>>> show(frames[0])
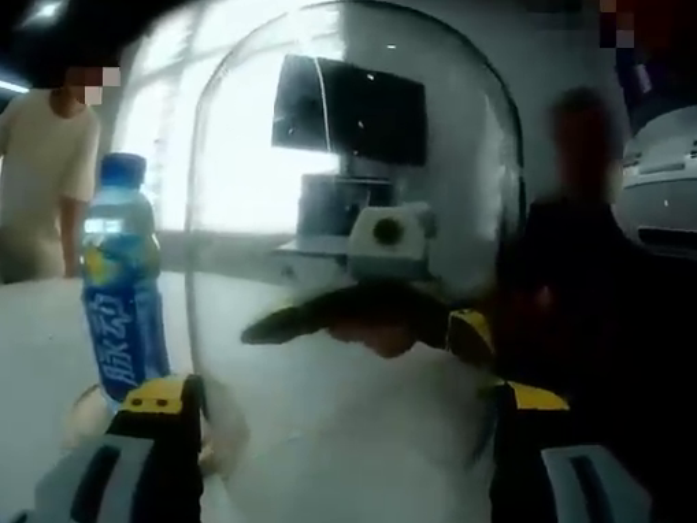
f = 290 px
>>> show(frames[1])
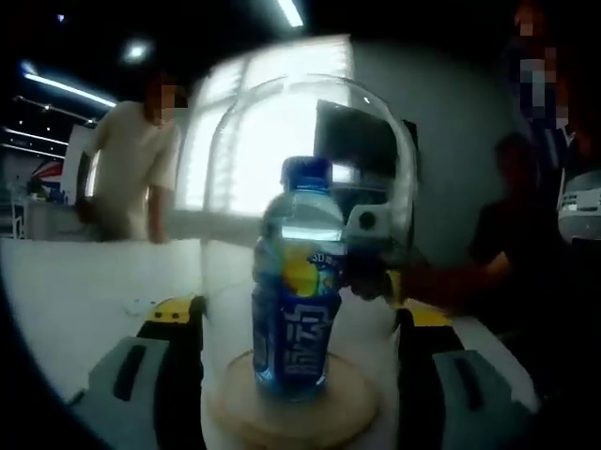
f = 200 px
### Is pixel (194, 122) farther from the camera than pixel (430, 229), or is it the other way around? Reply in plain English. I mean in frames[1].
Of pixel (194, 122) and pixel (430, 229), the camera is farther from pixel (194, 122).

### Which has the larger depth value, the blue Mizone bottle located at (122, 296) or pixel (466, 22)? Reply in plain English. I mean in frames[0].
Of the blue Mizone bottle located at (122, 296) and pixel (466, 22), the one sitting further away is pixel (466, 22).

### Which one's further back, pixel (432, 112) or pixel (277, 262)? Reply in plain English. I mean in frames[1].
Checking pixel (432, 112) against pixel (277, 262), the farther from the camera turns out to be pixel (432, 112).

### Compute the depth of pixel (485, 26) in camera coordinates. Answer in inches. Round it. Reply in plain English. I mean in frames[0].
Relative to the camera, pixel (485, 26) sits at a depth of 41 inches.

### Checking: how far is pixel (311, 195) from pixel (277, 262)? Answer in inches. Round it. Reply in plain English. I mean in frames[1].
Between pixel (311, 195) and pixel (277, 262), the distance is 2 inches.

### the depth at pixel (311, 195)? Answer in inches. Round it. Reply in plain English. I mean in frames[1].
Pixel (311, 195) sits 5 inches from the camera.

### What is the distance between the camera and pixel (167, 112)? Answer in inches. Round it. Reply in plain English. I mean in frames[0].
From the look of it, pixel (167, 112) is 60 inches from the camera.

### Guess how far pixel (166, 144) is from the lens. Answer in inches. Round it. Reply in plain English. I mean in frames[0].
Pixel (166, 144) appears at a camera distance of 60 inches.

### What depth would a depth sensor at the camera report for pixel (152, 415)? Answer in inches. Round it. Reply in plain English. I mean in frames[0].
Pixel (152, 415) sits 3 inches from the camera.

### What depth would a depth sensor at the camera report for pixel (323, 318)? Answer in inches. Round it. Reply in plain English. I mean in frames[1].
Along the camera's viewing axis, pixel (323, 318) is 5 inches out.

